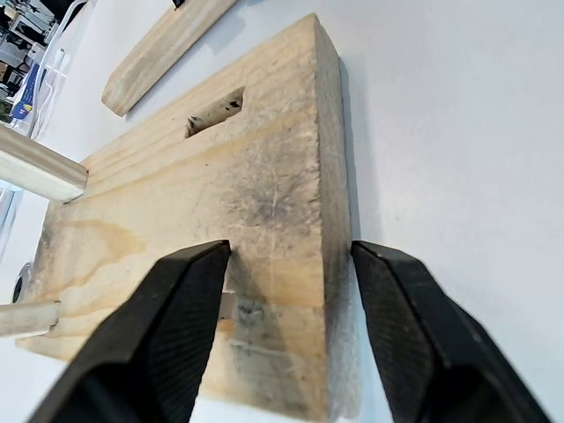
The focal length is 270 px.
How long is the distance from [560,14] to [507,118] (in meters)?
0.042

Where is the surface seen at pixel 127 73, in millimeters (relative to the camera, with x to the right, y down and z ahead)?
(-127, -125, 212)

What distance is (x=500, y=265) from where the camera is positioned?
0.081 m

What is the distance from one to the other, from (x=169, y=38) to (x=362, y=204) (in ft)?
0.639

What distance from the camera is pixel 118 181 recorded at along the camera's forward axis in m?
0.162

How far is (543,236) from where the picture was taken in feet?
0.253

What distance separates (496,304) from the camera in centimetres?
7.9

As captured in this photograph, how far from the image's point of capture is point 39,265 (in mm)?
203

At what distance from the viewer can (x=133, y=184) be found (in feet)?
0.497

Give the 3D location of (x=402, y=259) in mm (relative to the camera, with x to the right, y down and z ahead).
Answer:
(31, 8, 72)

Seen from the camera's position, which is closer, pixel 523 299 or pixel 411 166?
pixel 523 299

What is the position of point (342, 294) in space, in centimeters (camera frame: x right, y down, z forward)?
(1.8, 2.1, 8.8)

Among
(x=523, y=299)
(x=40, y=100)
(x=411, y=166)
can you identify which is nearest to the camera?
(x=523, y=299)

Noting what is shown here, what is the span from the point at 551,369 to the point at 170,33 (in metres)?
0.267

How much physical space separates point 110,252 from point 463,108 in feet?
0.578

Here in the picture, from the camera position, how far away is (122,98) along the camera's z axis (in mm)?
226

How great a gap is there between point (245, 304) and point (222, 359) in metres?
0.021

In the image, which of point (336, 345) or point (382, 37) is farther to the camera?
point (382, 37)

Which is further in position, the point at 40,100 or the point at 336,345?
the point at 40,100

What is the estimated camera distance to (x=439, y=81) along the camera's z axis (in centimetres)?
10.2

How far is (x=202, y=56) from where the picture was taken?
194mm

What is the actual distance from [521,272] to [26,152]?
24.9 centimetres

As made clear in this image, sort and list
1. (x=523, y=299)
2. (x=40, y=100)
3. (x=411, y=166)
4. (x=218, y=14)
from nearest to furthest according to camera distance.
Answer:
(x=523, y=299) < (x=411, y=166) < (x=218, y=14) < (x=40, y=100)
